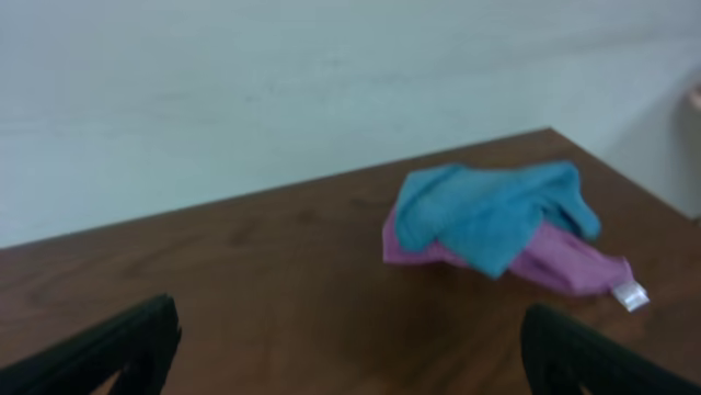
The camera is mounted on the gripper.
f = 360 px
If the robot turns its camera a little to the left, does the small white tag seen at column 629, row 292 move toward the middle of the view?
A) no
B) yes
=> A) no
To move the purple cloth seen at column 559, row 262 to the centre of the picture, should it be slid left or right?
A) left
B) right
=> A) left
